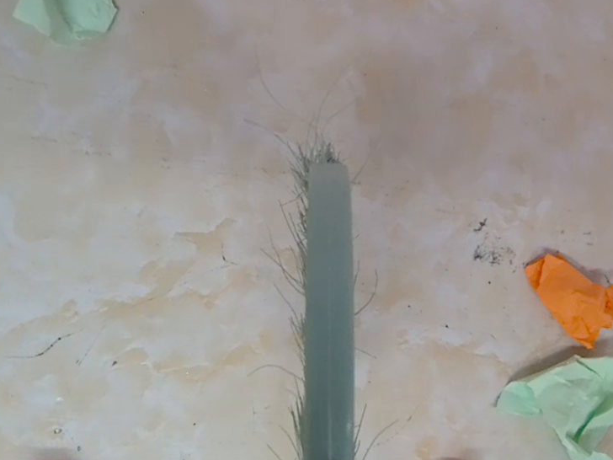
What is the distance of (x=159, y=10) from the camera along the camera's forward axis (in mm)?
283

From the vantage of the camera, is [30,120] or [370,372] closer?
[30,120]

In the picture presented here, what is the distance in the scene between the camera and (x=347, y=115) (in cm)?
30.1

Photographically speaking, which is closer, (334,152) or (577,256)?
(334,152)

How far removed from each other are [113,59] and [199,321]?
12.5 centimetres

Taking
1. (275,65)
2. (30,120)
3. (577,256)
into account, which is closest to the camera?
(30,120)

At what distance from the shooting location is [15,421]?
260 millimetres

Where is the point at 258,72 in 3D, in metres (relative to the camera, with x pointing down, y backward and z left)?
(-0.075, -0.292, 0.024)

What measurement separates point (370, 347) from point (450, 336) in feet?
0.154

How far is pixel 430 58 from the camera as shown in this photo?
0.314m

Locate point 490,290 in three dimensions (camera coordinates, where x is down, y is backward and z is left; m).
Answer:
(0.032, -0.315, -0.104)

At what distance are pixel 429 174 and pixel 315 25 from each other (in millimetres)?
96

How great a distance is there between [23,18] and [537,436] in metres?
0.335

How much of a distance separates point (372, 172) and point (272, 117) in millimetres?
59

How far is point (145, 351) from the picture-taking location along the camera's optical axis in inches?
10.76

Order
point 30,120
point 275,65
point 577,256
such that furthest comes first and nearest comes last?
1. point 577,256
2. point 275,65
3. point 30,120

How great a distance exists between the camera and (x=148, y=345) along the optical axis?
0.898 feet

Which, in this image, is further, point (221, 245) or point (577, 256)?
point (577, 256)

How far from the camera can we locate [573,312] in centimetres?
31.2

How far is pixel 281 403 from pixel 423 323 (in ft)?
0.280

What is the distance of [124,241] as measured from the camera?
0.274 meters

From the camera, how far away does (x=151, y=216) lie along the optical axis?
0.277 metres

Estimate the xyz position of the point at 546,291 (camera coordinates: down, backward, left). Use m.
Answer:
(0.032, -0.312, -0.135)
